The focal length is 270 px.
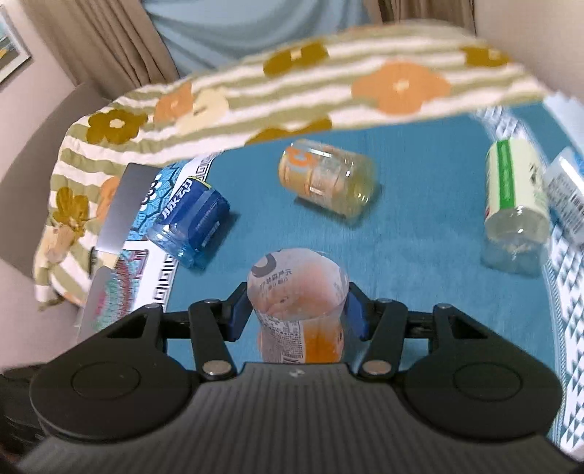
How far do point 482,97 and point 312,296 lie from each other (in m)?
0.701

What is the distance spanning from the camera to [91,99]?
1.152m

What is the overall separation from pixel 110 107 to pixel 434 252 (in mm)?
1491

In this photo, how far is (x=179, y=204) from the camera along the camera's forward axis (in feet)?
0.883

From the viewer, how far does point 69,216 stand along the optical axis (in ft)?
2.617

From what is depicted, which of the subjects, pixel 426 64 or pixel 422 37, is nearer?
pixel 426 64

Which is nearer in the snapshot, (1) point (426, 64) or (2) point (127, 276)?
(2) point (127, 276)

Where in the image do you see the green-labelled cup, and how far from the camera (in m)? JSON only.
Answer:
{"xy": [515, 204], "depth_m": 0.152}

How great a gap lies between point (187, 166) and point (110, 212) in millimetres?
335

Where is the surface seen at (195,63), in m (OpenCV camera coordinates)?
(-0.598, -0.967, 1.315)

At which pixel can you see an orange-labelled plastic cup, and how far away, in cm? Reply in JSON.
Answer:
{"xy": [298, 291], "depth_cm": 12.4}

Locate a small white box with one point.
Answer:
[567,197]

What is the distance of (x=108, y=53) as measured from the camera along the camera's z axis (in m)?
0.997

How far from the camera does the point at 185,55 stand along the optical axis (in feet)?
4.141

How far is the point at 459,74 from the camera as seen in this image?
593 millimetres

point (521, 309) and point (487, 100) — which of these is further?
point (487, 100)

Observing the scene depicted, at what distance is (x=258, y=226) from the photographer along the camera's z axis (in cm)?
29.6

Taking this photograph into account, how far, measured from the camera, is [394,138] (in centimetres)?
30.5

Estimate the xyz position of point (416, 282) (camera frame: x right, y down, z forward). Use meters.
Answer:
(0.101, 0.046, 0.210)

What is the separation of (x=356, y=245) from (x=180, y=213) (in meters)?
0.180
